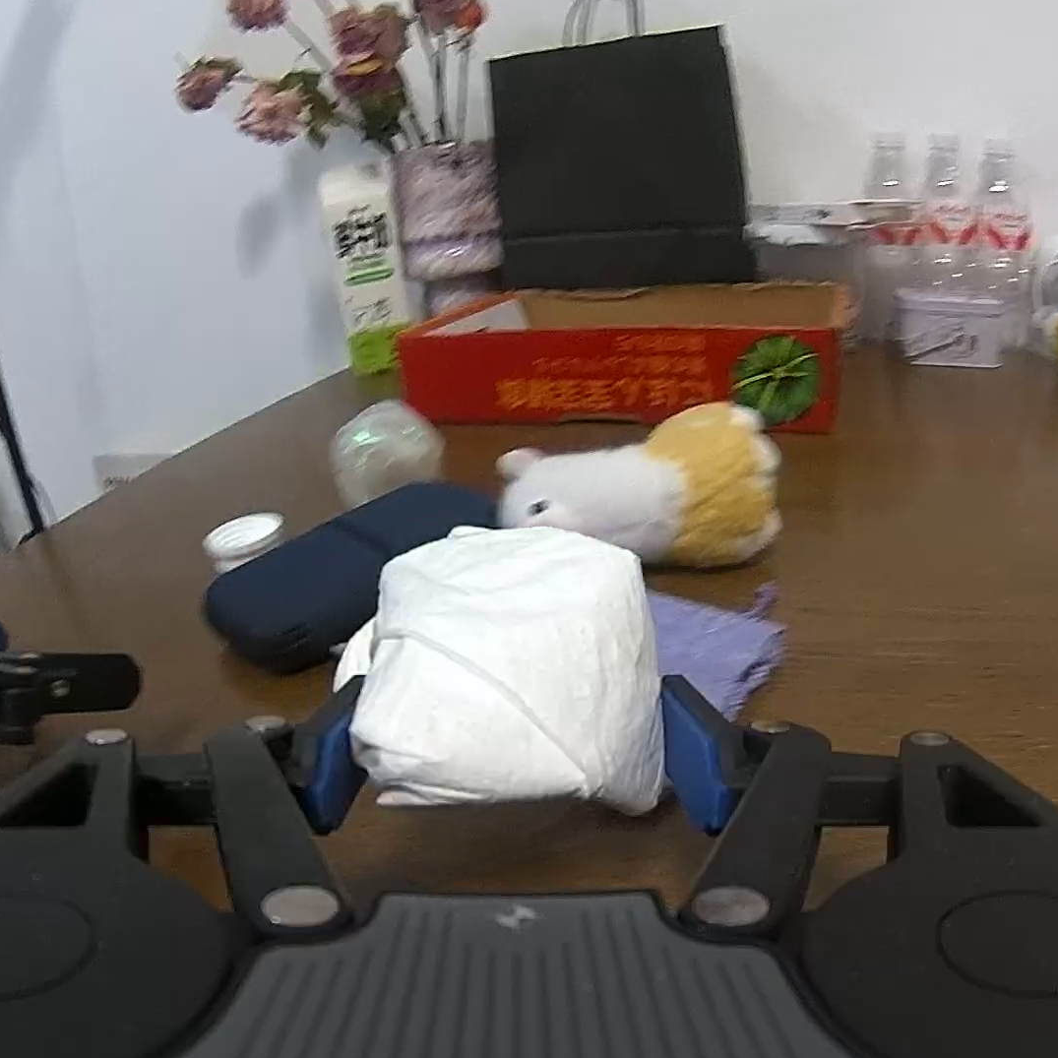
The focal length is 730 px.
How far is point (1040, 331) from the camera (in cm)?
61.0
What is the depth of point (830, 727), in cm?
21.3
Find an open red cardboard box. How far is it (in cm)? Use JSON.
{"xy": [616, 381], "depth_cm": 49.8}
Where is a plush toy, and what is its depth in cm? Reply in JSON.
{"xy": [665, 499], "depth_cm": 28.4}
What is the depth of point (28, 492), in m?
0.838
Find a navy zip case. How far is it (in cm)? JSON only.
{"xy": [331, 588], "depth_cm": 29.1}
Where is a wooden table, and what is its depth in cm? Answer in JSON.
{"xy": [1010, 597], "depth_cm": 25.8}
